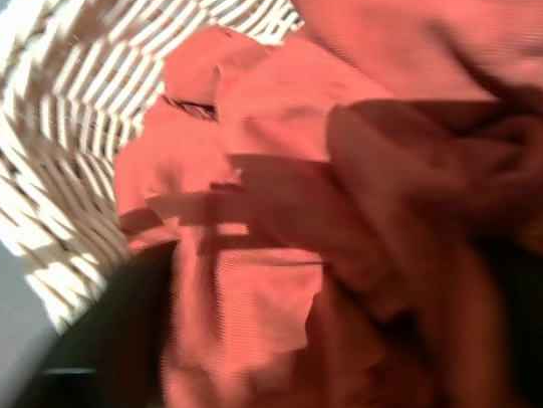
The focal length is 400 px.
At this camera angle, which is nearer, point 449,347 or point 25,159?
point 449,347

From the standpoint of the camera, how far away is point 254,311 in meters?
0.09

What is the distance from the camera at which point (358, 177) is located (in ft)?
0.30

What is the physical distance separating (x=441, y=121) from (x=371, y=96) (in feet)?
0.06

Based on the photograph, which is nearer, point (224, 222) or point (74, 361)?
point (74, 361)

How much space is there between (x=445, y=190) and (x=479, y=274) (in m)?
0.02

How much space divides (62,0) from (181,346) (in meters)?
0.10

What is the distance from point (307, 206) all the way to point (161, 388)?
56 millimetres

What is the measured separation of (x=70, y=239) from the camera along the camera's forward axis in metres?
0.11

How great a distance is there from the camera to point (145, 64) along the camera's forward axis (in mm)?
130

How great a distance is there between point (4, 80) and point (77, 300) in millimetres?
65

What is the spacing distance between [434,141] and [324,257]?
3.8cm

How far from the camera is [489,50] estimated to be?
8.6 centimetres

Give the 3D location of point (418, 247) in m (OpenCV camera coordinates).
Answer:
(0.033, 0.010, 0.087)

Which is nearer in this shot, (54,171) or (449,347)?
(449,347)

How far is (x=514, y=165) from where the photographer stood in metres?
0.09

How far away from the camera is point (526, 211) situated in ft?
0.29

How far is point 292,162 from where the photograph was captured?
9.8 centimetres

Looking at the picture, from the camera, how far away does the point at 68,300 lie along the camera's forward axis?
96mm

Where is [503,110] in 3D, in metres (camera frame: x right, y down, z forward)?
(0.055, -0.022, 0.091)

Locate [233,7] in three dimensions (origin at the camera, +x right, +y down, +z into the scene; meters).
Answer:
(-0.013, -0.066, 0.134)
